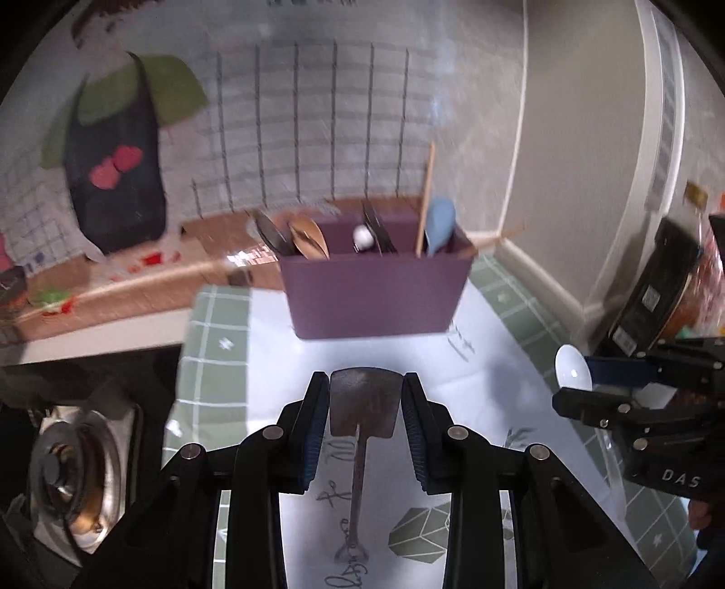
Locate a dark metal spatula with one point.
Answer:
(365, 403)

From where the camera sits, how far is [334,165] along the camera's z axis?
0.29 meters

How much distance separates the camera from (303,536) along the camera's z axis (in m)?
0.15

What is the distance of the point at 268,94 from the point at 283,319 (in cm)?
25.6

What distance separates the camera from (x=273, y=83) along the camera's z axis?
0.685 feet

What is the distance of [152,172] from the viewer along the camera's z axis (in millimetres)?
222

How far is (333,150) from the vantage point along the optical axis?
27.7 cm

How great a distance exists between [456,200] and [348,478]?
0.36m

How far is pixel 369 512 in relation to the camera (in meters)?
0.17

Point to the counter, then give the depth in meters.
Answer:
(453, 363), 0.278 meters

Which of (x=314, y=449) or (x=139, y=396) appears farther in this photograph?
(x=139, y=396)

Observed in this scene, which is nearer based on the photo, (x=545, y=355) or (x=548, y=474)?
(x=548, y=474)

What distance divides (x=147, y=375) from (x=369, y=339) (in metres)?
0.26

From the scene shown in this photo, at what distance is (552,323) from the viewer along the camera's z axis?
0.29 m

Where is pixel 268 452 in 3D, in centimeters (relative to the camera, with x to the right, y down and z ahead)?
(-2.6, 3.9, 6.5)

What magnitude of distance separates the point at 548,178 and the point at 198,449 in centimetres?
42.3

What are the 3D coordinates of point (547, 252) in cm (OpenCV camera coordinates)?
(25.1, -7.4, 31.8)

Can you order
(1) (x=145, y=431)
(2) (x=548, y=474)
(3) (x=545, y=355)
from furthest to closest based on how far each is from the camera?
1. (3) (x=545, y=355)
2. (1) (x=145, y=431)
3. (2) (x=548, y=474)

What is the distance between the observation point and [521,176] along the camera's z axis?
0.33 m
